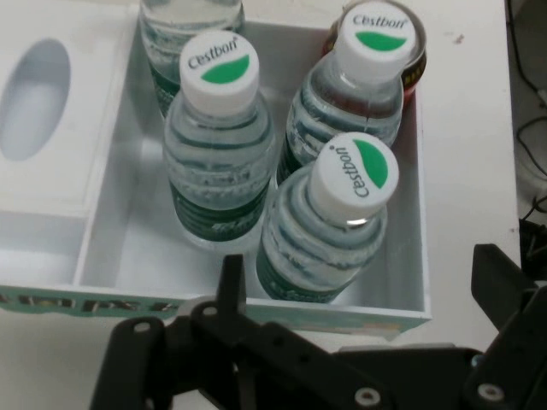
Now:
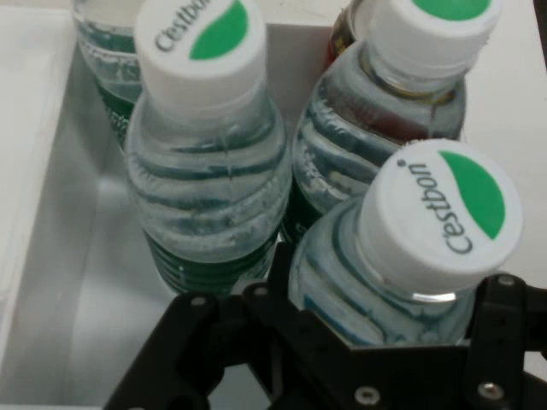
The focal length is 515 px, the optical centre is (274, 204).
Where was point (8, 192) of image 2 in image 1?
[86, 143]
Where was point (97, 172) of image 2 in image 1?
[142, 133]
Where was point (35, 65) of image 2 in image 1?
[104, 50]
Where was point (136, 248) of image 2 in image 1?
[169, 192]
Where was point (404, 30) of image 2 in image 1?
[351, 55]
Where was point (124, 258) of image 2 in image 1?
[160, 199]
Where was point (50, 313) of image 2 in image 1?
[110, 231]
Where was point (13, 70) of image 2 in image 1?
[87, 53]
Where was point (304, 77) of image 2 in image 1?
[305, 66]
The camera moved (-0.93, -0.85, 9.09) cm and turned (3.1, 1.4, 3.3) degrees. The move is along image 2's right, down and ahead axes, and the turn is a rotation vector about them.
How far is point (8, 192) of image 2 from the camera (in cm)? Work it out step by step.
In image 1: (86, 143)
Lens distortion: small
With the camera's turn undone = (86, 143) rotated by (-3.1, -1.4, -3.3) degrees = (70, 182)
Shift in x = 70 - 8 = 62 px
Pixels from centre = 70 - 274 = -204 px
Depth = (focal length · move right - pixels from centre · move ahead) / shift = (515 · (-0.93) - (-204) · 9.09) / 62 = (-478.95 - (-1854.36)) / 62 = 1375.41 / 62 = 22.2 cm
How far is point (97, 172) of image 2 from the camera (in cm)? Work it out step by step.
In image 1: (142, 133)
Lens distortion: small
With the camera's turn undone = (142, 133) rotated by (-3.1, -1.4, -3.3) degrees = (126, 169)
Shift in x = 126 - 97 = 29 px
Pixels from centre = 126 - 274 = -148 px
Depth = (focal length · move right - pixels from centre · move ahead) / shift = (515 · (-0.93) - (-148) · 9.09) / 29 = (-478.95 - (-1345.32)) / 29 = 866.37 / 29 = 29.9 cm
